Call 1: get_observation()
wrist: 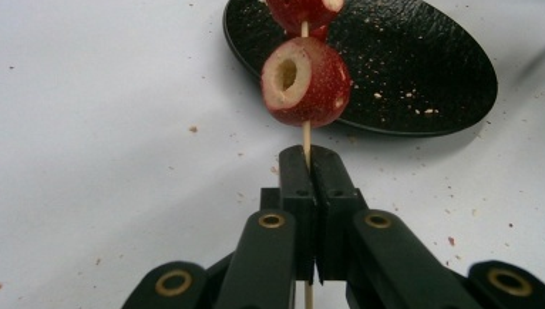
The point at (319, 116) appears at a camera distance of 3.4 inches.
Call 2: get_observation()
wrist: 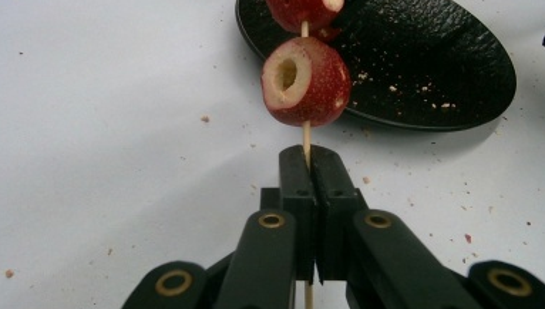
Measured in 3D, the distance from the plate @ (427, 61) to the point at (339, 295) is 7.5 inches.
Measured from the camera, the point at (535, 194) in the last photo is 7.1 inches away.
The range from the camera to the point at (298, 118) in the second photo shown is 3.6 inches.
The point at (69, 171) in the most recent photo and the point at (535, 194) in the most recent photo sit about 10.1 inches from each other.
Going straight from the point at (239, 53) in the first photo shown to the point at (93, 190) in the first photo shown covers 4.5 inches.
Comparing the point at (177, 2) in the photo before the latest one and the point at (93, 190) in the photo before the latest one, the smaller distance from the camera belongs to the point at (93, 190) in the photo before the latest one.
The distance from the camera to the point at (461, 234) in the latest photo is 6.2 inches.
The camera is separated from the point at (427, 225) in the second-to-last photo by 6.5 inches.
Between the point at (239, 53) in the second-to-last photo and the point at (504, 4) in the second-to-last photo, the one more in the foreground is the point at (239, 53) in the second-to-last photo.
